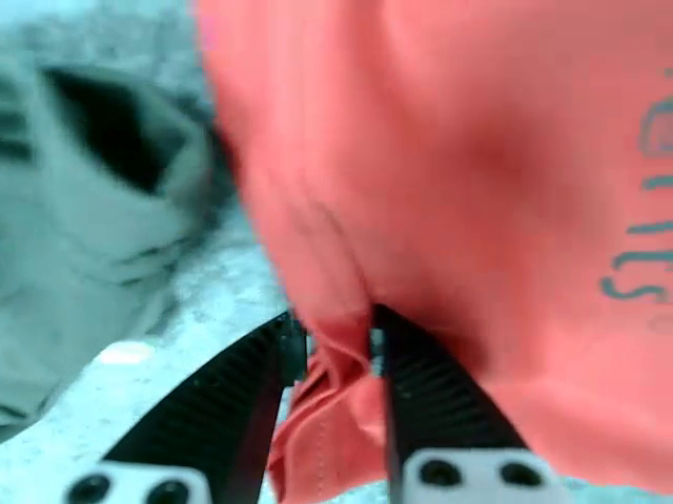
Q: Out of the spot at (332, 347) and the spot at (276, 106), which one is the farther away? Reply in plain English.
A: Comparing the spot at (276, 106) and the spot at (332, 347), the more distant object is the spot at (332, 347).
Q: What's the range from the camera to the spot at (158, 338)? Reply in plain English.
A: Relative to the camera, the spot at (158, 338) sits at a depth of 0.112 m.
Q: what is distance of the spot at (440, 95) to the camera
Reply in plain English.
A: The distance from the camera to the spot at (440, 95) is 0.081 m.
